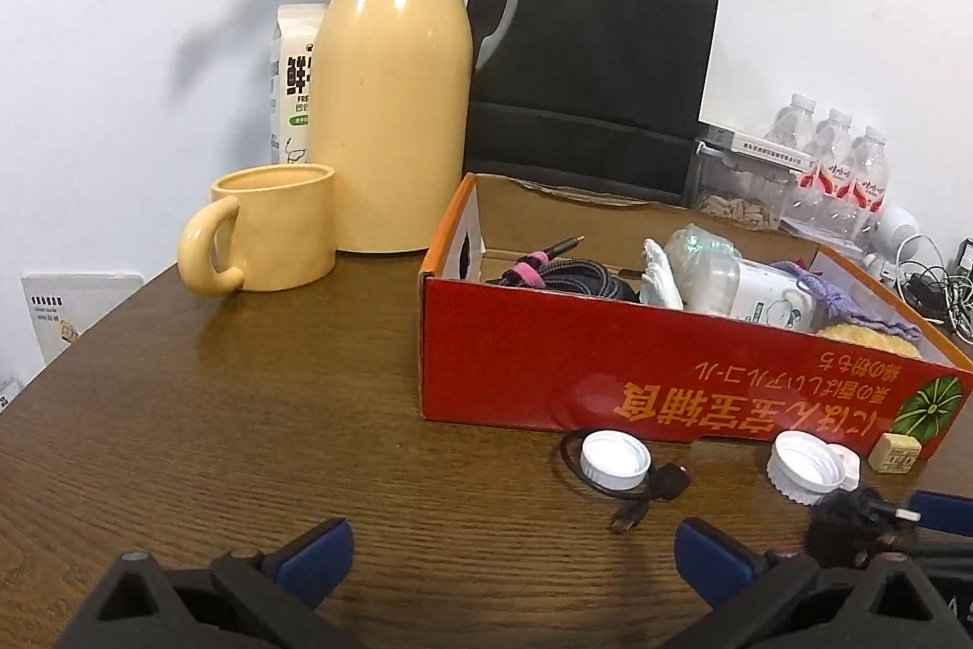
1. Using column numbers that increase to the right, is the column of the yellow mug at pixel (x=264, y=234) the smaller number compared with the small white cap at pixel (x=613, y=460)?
yes
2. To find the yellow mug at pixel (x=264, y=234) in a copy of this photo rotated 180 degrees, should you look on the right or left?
right
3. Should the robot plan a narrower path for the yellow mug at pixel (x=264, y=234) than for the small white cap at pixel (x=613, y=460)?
no
